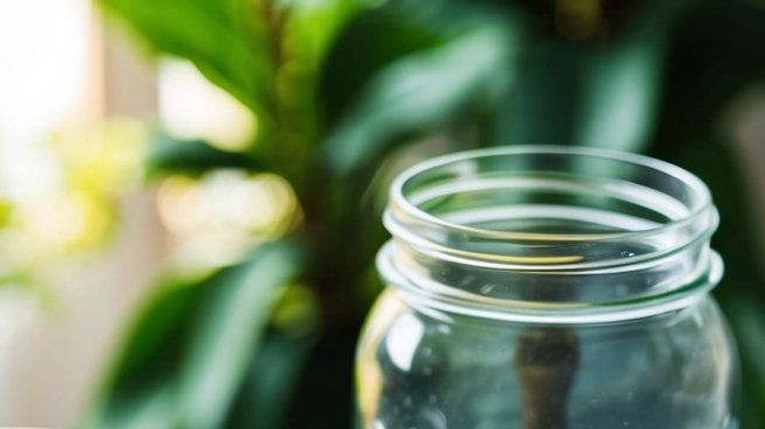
the jar rim @ column 550, row 177 length	4 in
